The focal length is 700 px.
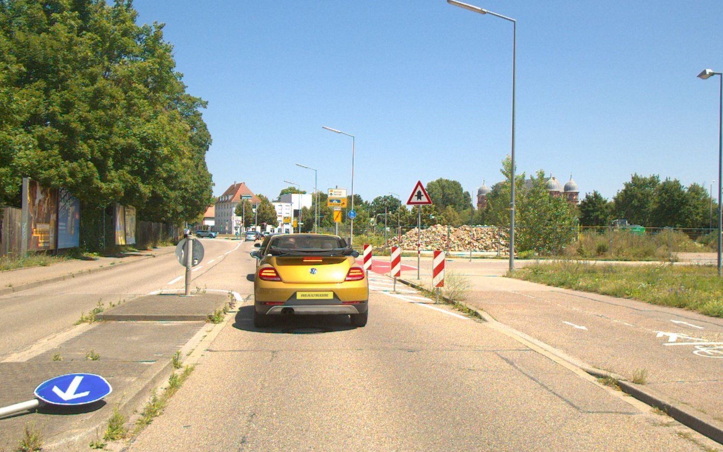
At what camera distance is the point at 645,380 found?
22.8 feet

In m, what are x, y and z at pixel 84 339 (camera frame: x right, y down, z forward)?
(-3.91, 1.53, 9.89)

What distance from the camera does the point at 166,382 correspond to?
7.05 meters

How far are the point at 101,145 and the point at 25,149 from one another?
7.78 metres

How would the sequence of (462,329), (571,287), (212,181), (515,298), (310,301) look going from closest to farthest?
1. (310,301)
2. (462,329)
3. (515,298)
4. (571,287)
5. (212,181)

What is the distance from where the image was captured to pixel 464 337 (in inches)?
395

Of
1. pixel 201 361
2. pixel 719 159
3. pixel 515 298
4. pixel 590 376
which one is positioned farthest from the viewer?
pixel 719 159

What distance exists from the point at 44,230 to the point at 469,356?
2382 cm

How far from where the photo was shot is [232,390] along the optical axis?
22.1 feet

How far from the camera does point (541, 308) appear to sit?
13.2 metres

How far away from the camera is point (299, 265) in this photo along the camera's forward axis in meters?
10.2

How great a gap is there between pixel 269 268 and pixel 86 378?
181 inches

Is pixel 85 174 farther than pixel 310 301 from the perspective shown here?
Yes

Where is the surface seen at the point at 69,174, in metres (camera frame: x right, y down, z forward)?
(-11.62, -1.97, 27.96)

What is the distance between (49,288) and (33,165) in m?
4.69

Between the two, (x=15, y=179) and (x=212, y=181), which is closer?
(x=15, y=179)

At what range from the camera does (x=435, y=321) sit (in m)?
11.8

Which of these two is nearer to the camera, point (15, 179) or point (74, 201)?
point (15, 179)

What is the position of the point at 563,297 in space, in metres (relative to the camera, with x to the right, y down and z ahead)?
(4.47, 1.50, 15.58)

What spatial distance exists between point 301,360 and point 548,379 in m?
2.81

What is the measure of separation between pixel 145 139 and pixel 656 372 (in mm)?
30566

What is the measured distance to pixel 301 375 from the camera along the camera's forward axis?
7.37 metres

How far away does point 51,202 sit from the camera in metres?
28.7
